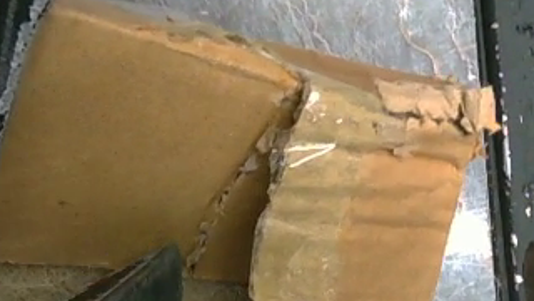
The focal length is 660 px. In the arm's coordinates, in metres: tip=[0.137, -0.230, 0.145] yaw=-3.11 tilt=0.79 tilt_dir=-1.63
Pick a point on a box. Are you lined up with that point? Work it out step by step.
Box: pixel (299, 171)
Spot straight below the gripper: (351, 259)
Gap right in the picture: about -0.011 m
Gap up in the picture: about 0.021 m
Picture right, in the arm's axes = (cos(yaw), sin(yaw)) = (cos(-3.11), sin(-3.11)) = (-1.000, -0.032)
Picture up, in the arm's axes = (-sin(yaw), cos(yaw)) = (0.032, -1.000)
Move = gap right * picture right + gap up * picture up = -0.011 * (-1.000, -0.032) + 0.021 * (0.032, -1.000) = (0.012, -0.021) m
New position = tip + move = (0.137, -0.230) + (0.012, -0.021) = (0.149, -0.251) m
Distance to move = sqrt(0.012^2 + (-0.021)^2) = 0.024 m
Lined up (within 0.02 m)? 0.024 >= 0.02, so no
